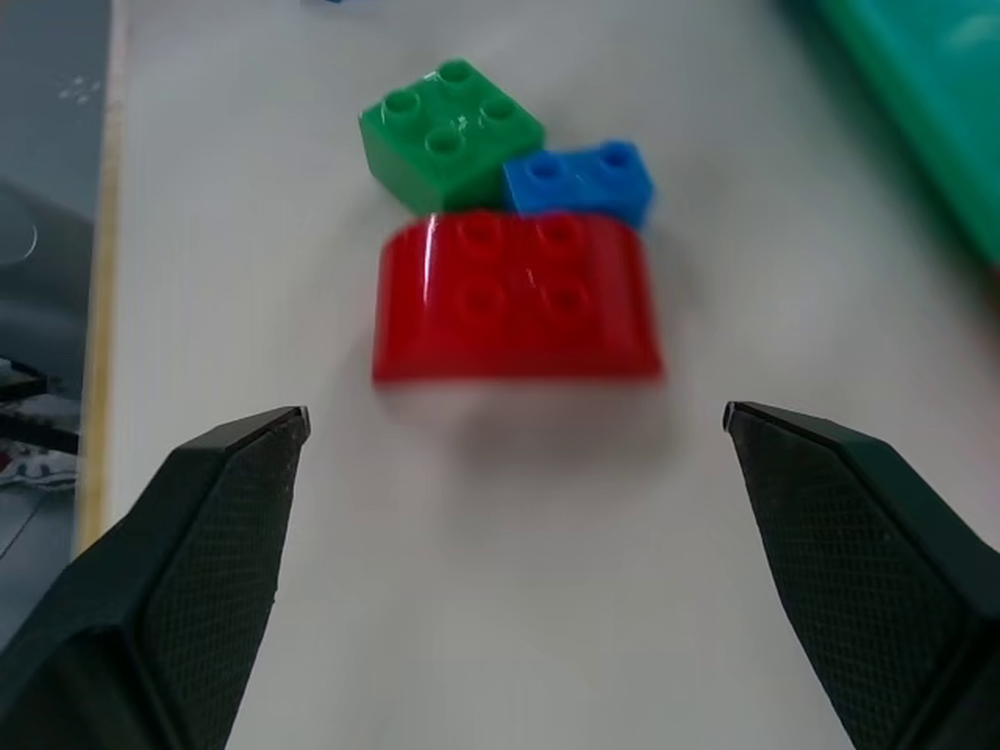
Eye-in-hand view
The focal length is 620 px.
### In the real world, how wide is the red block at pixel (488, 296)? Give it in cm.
3.5 centimeters

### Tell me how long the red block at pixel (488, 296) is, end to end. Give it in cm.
5.9 centimeters

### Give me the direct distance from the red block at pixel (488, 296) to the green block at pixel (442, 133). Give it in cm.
4.7 centimeters

